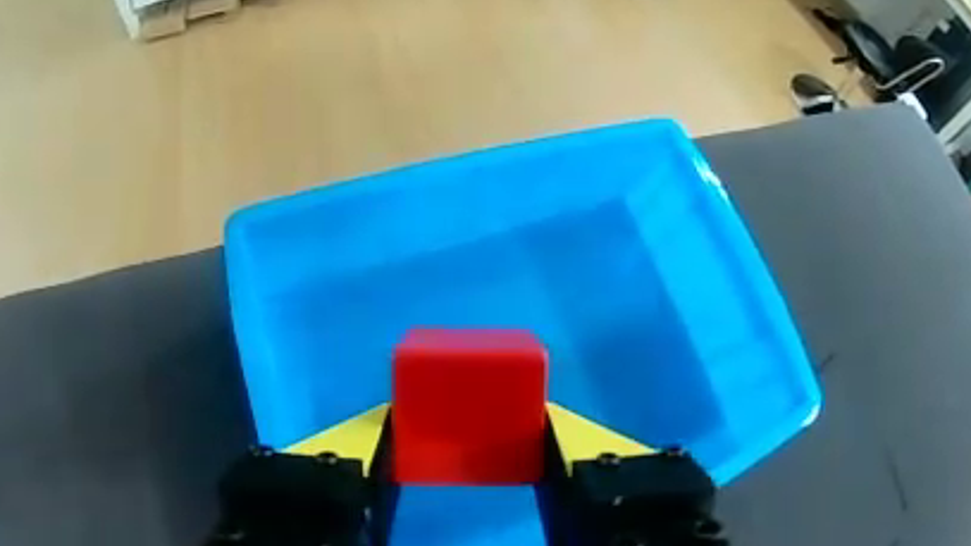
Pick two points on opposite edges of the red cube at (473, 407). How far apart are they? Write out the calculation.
True size ≈ 3.4 cm
Edge pixels: (392, 407), (545, 407)
Size in the image = 545 − 392 = 153 px
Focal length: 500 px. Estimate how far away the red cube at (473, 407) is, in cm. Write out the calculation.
Distance from the camera = focal length × true size / size in the image = 500 × 3.4 / 153 = 11.1 cm
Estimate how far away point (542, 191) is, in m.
0.249
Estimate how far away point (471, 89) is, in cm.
131.1
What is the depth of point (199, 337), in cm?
23.4
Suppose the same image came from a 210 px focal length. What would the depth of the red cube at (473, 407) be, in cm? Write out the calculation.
Distance from the camera = focal length × true size / size in the image = 210 × 3.4 / 153 = 4.7 cm
